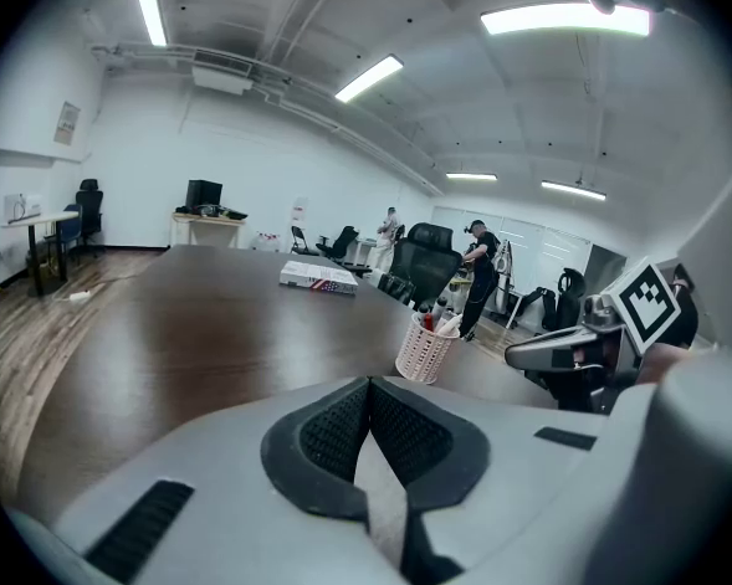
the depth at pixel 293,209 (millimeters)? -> Roughly 3338 mm.
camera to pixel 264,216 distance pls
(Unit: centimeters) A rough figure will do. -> 306 cm, roughly.
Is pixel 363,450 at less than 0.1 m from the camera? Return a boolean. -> False
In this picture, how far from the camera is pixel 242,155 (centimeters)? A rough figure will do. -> About 241 cm from the camera.
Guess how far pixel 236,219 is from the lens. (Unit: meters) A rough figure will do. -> The camera is 2.24 m from pixel 236,219.
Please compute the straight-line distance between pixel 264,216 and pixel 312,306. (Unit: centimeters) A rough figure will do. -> They're about 344 cm apart.
